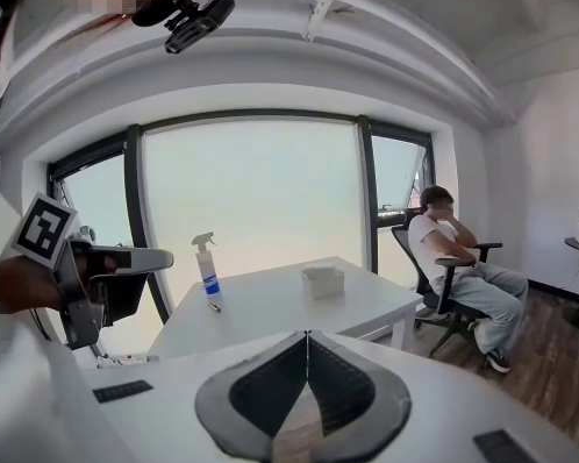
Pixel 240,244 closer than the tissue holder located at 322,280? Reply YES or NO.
NO.
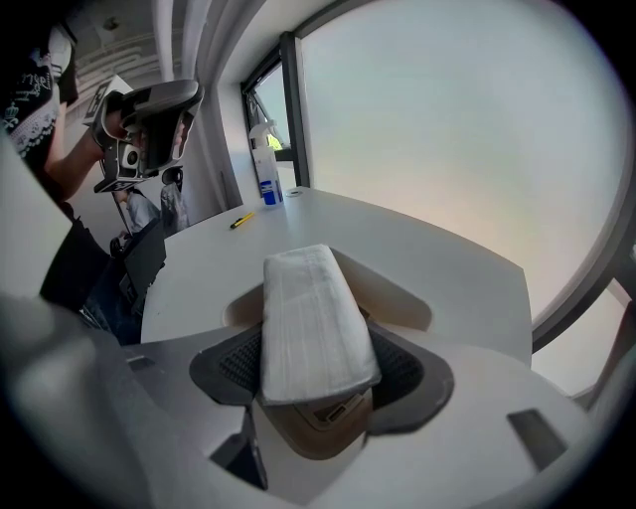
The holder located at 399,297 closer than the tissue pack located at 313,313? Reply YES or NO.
NO.
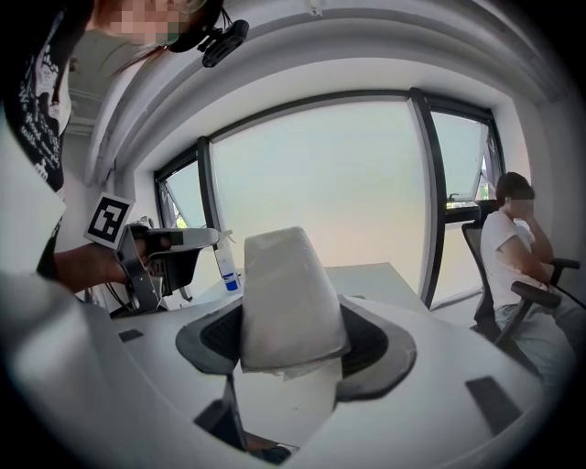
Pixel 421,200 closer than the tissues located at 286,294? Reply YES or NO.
NO.
